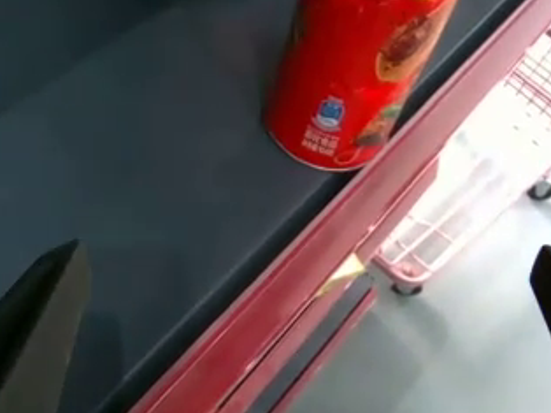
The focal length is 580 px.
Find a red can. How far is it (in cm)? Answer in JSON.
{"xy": [374, 7], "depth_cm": 21.3}
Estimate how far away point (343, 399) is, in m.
1.22
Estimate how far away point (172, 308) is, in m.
0.24
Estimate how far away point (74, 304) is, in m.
0.12
